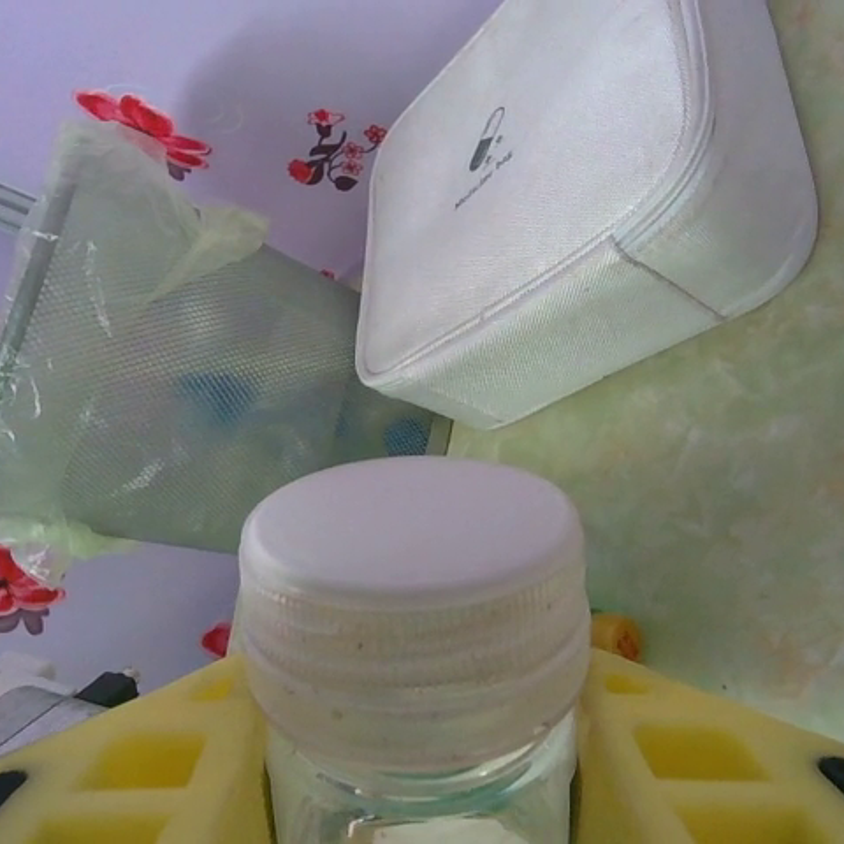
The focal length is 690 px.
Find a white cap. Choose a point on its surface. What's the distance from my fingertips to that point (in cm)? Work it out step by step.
Where the fingertips would meet: at (420, 691), depth ≈ 9.3 cm
White cap: at (412, 623), depth ≈ 6.2 cm
Forward = object depth - fingertip depth = 6.2 - 9.3 = -3.1 cm
Right of the fingertips ≈ -0.1 cm
Down from the fingertips ≈ -1.8 cm
Straight-line distance = sqrt(forward^2 + right^2 + down^2) = sqrt((-3.1)^2 + (-0.1)^2 + (-1.8)^2) = 3.6 cm
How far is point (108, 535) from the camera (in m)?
0.42
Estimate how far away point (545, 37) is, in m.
0.37
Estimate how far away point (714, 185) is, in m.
0.27
